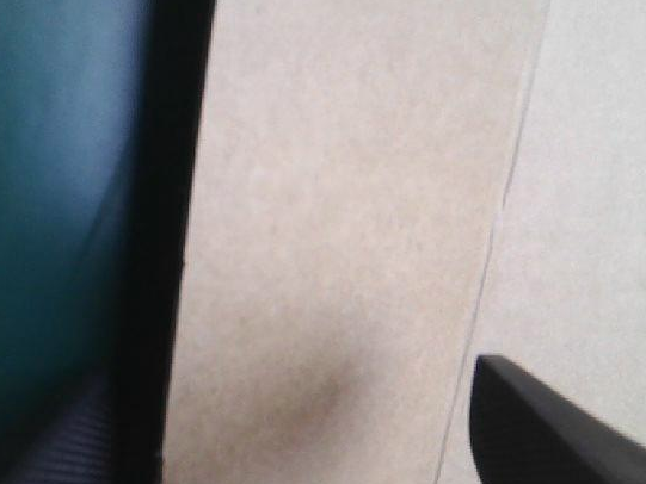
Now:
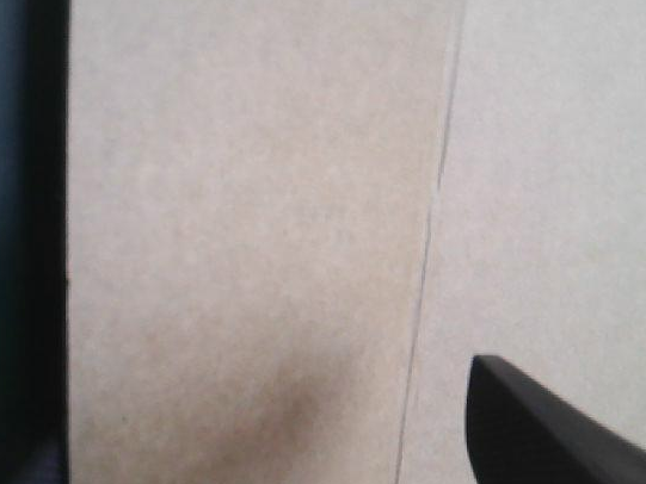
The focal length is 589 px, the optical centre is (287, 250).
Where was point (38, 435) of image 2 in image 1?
on the gripper
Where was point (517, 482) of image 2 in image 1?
on the gripper
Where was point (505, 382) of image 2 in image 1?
on the gripper
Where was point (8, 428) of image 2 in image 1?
on the gripper
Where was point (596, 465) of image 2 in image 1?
on the gripper
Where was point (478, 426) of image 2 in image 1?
on the gripper
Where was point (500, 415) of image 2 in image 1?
on the gripper
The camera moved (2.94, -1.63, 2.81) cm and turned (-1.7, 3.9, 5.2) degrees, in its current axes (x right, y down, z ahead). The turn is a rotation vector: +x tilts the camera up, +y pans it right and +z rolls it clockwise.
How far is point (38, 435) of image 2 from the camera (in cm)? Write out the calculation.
Same point in image 1: it moves with the camera, so can't triangulate
Depth by eye ~ 9.1 cm
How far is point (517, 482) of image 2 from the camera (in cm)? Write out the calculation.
Same point in image 1: it moves with the camera, so can't triangulate
Depth by eye ~ 9.8 cm
